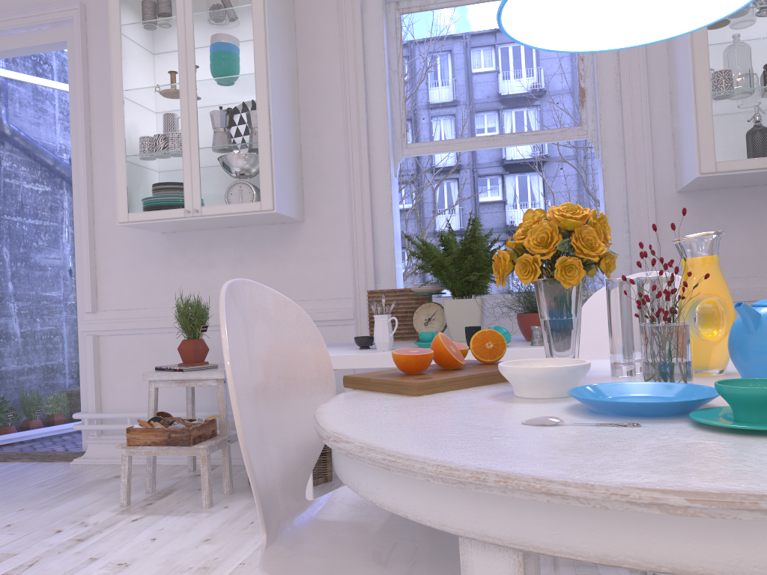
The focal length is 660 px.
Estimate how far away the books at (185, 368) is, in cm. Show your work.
Opposite edges: (154, 369), (217, 366)
Physical span ~ 29.1 cm
Span in the image = sqrt((217 - 154)**2 + (369 - 366)**2) = 63 px
Distance = focal length * physical span / span in the image = 660 * 29.1 / 63 = 304.9 cm
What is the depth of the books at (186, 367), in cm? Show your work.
Opposite edges: (154, 369), (217, 365)
Physical span ~ 29.3 cm
Span in the image = sqrt((217 - 154)**2 + (369 - 365)**2) = 63 px
Distance = focal length * physical span / span in the image = 660 * 29.3 / 63 = 307.0 cm
